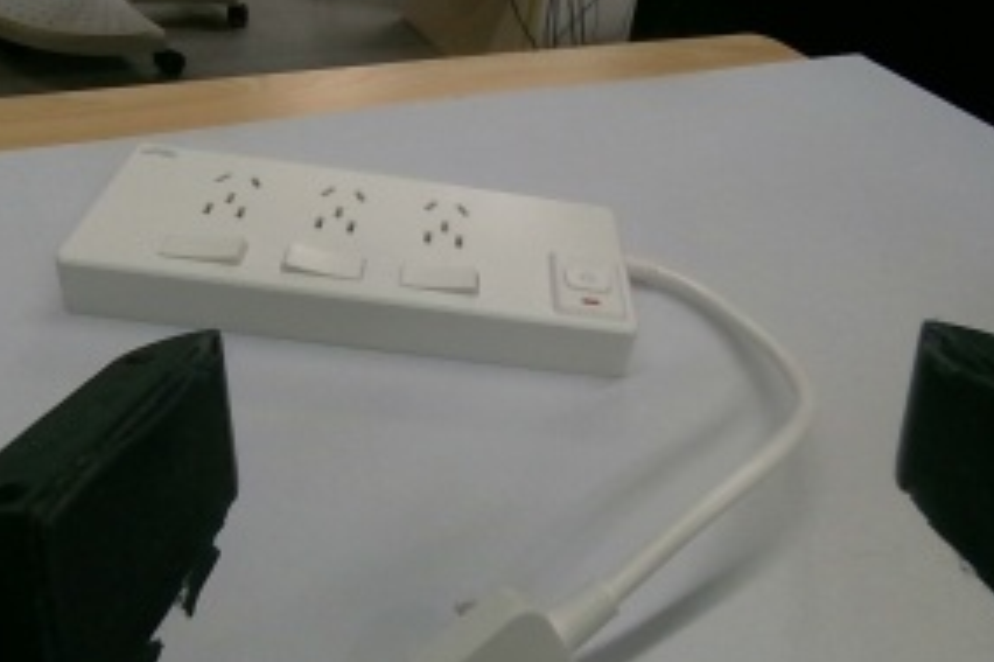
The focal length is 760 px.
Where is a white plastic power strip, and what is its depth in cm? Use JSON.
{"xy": [225, 239], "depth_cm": 28.4}
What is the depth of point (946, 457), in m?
0.09
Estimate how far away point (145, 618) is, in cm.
7.3
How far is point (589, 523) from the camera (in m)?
0.25
